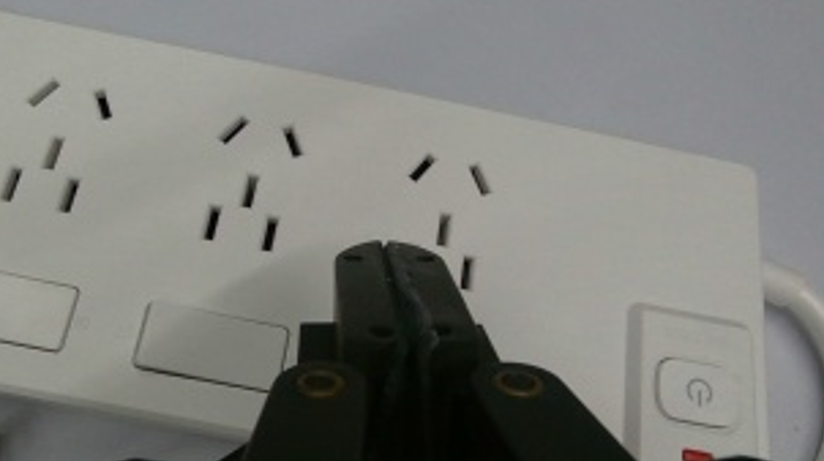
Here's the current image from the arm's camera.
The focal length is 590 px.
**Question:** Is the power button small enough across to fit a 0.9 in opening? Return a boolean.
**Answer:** True

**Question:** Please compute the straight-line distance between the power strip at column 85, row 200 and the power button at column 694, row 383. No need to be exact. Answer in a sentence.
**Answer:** The straight-line distance between the power strip at column 85, row 200 and the power button at column 694, row 383 is 5 in.

